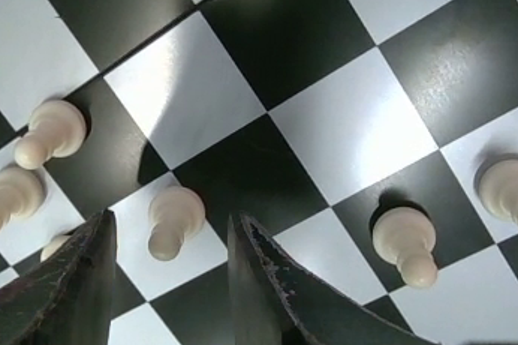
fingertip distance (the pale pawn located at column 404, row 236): 5.9 cm
